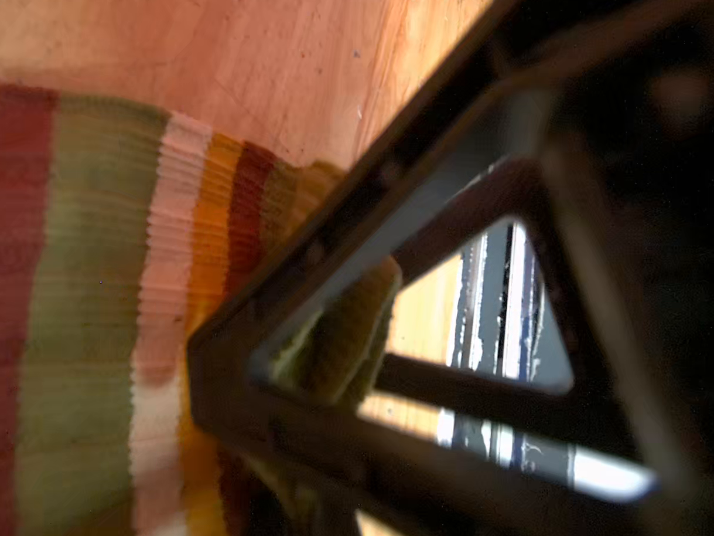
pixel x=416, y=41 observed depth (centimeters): 15.8
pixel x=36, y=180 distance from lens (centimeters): 5.9
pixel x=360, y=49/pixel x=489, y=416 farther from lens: pixel x=360, y=49
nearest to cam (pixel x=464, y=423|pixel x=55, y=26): pixel x=55, y=26
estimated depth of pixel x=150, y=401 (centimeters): 7.5
